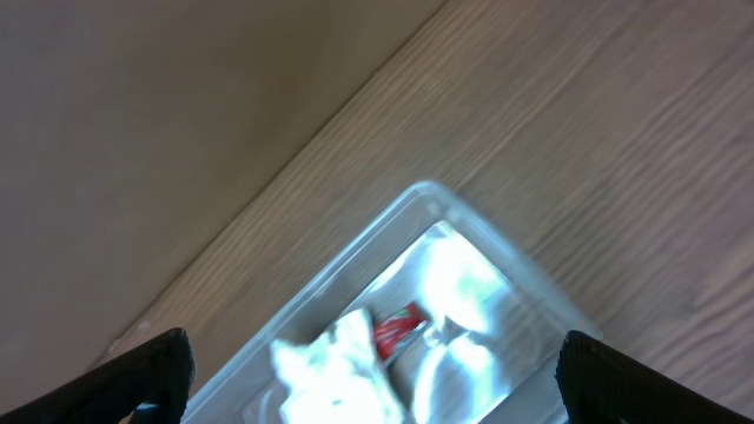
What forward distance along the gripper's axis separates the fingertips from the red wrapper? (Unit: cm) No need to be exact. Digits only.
20
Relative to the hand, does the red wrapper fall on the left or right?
right
